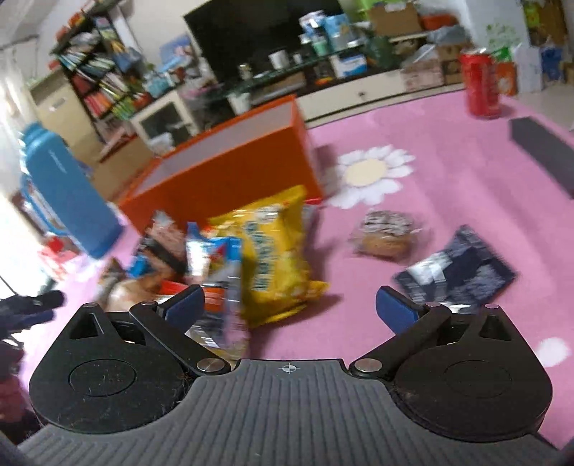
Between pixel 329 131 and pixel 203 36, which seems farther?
pixel 203 36

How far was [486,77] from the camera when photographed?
0.287 m

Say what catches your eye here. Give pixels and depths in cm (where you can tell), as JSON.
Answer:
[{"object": "dark foil packet", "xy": [459, 269], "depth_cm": 17.2}, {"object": "red drink can", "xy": [481, 85], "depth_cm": 30.1}, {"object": "yellow crinkled bag", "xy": [276, 251], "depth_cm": 21.7}, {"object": "clear-wrapped brown cake", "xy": [386, 233]}]

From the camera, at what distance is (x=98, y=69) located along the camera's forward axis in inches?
61.22

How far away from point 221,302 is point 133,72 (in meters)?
2.446

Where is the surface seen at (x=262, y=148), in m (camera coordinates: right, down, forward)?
(-0.035, -0.087, 0.288)

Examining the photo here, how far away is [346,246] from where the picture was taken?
0.851ft

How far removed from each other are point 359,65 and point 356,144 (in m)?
1.246

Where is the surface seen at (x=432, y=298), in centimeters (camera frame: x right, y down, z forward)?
(10.0, 5.1, 16.9)

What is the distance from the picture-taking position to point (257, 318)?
21.7 cm

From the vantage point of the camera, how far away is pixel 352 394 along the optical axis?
0.049 m

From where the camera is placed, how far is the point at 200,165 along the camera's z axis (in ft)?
0.981

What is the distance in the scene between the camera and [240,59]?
158.4 centimetres

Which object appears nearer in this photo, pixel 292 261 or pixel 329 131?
pixel 292 261

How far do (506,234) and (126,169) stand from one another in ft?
5.940

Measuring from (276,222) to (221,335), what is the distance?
102 mm

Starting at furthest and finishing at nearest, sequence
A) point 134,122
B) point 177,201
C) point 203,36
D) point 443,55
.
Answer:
point 134,122, point 203,36, point 443,55, point 177,201

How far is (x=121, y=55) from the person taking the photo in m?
1.539
